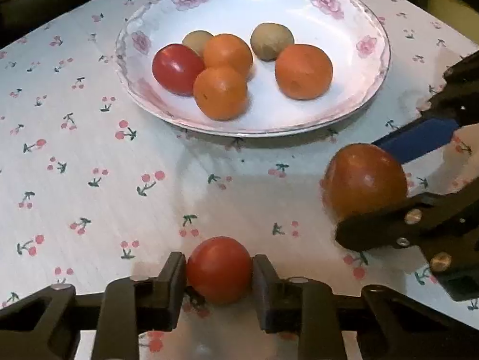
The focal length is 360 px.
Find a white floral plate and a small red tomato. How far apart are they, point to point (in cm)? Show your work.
White floral plate: at (321, 14), depth ≈ 25.4 cm
Small red tomato: at (176, 66), depth ≈ 20.9 cm
Difference across the image ≈ 12.2 cm
Depth difference = 25.4 − 20.9 = 4.5 cm
Distance = √(difference across the image² + depth difference²) = √(12.2² + 4.5²) = 13.0 cm
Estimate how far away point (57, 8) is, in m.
0.36
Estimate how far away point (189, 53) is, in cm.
21.3
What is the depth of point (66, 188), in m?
0.20
